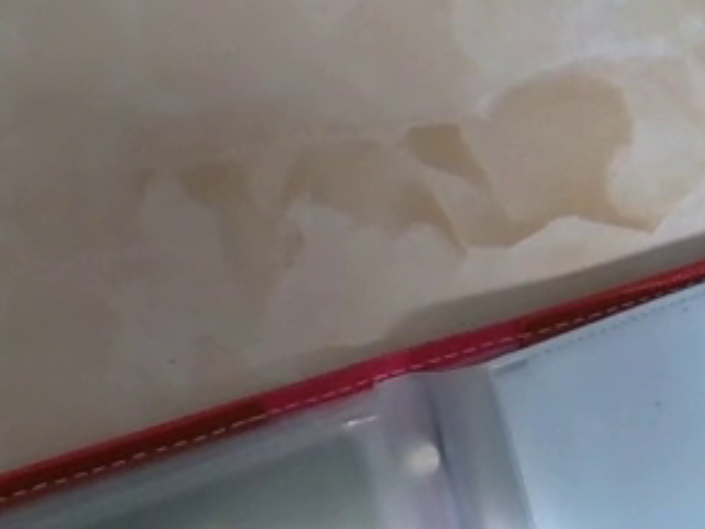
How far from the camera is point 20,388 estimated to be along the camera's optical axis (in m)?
0.132

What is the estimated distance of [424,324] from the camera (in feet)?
0.505

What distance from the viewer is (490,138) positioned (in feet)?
0.517

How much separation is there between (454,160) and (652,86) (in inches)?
1.50

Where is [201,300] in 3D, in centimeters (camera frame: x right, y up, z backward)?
(-2.2, -0.5, -14.1)

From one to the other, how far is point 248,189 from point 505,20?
0.051m

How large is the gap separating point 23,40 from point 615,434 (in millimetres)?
109

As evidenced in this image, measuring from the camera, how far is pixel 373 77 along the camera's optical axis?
5.93 inches

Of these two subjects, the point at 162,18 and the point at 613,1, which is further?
the point at 613,1

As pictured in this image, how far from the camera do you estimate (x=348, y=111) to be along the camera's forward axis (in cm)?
14.9

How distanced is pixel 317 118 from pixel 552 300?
4.9 cm

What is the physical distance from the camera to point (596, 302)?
163 mm

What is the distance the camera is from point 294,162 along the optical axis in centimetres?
14.6

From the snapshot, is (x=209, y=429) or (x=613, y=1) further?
(x=613, y=1)

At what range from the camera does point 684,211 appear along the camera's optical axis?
0.559 feet

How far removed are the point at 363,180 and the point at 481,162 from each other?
20 millimetres

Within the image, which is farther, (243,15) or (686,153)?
(686,153)

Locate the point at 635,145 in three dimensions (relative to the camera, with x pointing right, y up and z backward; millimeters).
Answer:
(46, 20, -167)

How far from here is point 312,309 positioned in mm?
147

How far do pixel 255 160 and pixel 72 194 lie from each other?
28mm

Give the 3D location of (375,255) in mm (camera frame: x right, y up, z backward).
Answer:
(3, 1, -151)
